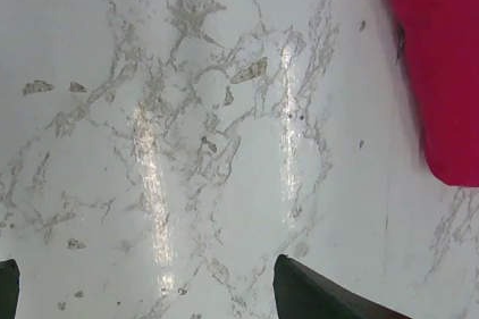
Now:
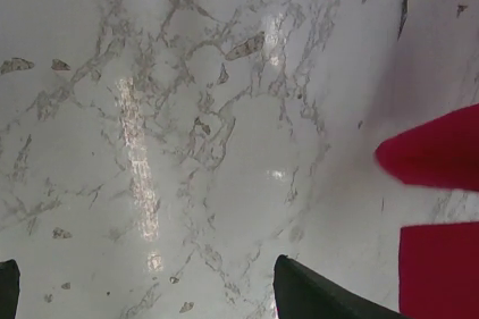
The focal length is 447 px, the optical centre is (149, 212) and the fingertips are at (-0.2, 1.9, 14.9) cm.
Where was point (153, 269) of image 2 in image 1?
[162, 280]
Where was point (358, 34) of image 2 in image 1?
[356, 59]
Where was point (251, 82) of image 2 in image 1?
[255, 103]
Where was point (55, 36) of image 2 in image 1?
[72, 62]
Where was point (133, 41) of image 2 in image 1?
[144, 66]
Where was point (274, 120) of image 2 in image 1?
[278, 140]
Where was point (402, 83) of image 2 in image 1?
[401, 105]
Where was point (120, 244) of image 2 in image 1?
[131, 255]
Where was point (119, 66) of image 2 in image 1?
[131, 88]
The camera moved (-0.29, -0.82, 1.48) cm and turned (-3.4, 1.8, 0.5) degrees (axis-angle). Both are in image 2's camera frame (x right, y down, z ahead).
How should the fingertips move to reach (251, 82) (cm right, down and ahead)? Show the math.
In image 1: (255, 103)
Lens distortion: small
Corrected for the turn = (255, 103) rotated by (3.4, -1.8, -0.5) degrees = (241, 74)
Parallax in x = 241 - 251 = -10 px
Pixels from centre = 241 - 149 = 92 px
Depth = (focal length * move right - pixels from centre * move ahead) / parallax = (447 * (-0.29) - 92 * 1.48) / (-10) = (-129.63 - 136.16) / (-10) = -265.79 / (-10) = 26.6 cm
Right of the camera = (x - centre x) * depth / focal length = (251 - 149) * 26.6 / 447 = 6.1 cm
Down from the camera = (y - centre y) * depth / focal length = (82 - 212) * 26.6 / 447 = -7.7 cm
Offset = (right, down, depth) - fingertips = (6.1, -7.7, 26.6) - (-0.2, 1.9, 14.9) = (6.3, -9.6, 11.7) cm
Between the fingers? no
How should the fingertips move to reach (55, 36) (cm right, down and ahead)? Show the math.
In image 1: (72, 62)
Lens distortion: small
Corrected for the turn = (72, 62) rotated by (3.4, -1.8, -0.5) degrees = (54, 32)
Parallax in y = 32 - 36 = -4 px, too small to triangulate
Depth ≈ 21.4 cm
Right of the camera = (x - centre x) * depth / focal length = (55 - 149) * 21.4 / 447 = -4.5 cm
Down from the camera = (y - centre y) * depth / focal length = (36 - 212) * 21.4 / 447 = -8.4 cm
Offset = (right, down, depth) - fingertips = (-4.5, -8.4, 21.4) - (-0.2, 1.9, 14.9) = (-4.3, -10.3, 6.5) cm
Between the fingers? no
